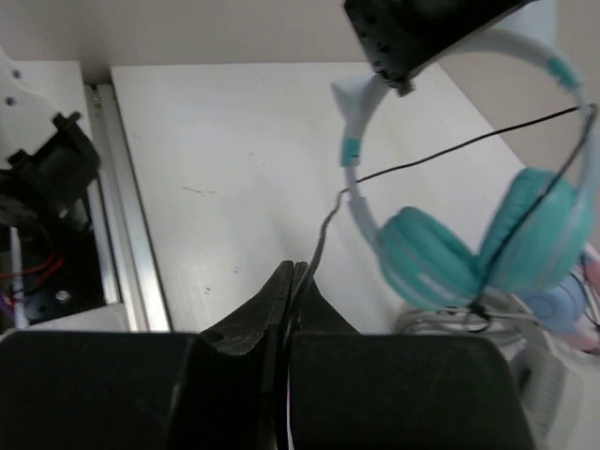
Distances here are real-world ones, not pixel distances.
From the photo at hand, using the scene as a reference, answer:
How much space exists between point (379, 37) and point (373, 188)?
37.1 cm

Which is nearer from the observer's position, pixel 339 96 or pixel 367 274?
pixel 339 96

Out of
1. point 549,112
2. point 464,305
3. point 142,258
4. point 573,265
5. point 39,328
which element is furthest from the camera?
point 549,112

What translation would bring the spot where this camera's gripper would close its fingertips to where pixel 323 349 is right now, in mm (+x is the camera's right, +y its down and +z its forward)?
(7, -8, -116)

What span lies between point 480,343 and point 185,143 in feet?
1.76

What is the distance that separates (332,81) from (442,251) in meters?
0.53

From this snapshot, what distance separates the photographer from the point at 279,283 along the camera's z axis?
0.12 metres

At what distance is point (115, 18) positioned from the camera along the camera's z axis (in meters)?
0.51

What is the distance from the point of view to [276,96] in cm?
63.1

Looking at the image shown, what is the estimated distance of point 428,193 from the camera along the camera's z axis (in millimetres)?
601

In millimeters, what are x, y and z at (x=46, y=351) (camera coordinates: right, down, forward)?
(-23, 12, 33)

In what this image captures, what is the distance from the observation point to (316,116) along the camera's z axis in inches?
24.77

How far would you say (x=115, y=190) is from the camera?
461mm

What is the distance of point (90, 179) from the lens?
335 millimetres

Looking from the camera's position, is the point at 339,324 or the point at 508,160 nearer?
the point at 339,324

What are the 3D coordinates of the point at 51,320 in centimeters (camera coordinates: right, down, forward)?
(-24.8, 9.4, 35.0)

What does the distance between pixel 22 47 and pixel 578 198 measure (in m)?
0.66

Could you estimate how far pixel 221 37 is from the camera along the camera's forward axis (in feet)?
1.97

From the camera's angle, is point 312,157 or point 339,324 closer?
point 339,324

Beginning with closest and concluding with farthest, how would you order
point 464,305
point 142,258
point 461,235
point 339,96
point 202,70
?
point 464,305 < point 339,96 < point 142,258 < point 461,235 < point 202,70

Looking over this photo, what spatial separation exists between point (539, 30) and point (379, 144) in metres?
0.40

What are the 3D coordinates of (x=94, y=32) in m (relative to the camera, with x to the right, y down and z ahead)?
(-0.304, -0.270, 0.516)

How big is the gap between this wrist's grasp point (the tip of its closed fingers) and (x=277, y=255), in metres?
0.32

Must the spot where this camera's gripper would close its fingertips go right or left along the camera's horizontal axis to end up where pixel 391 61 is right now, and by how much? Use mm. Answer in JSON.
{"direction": "right", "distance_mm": 54}

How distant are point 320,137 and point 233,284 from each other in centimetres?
29.5

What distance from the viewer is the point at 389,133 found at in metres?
0.66

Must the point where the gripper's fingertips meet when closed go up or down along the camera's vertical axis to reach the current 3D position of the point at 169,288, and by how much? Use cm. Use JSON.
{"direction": "down", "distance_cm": 5.4}
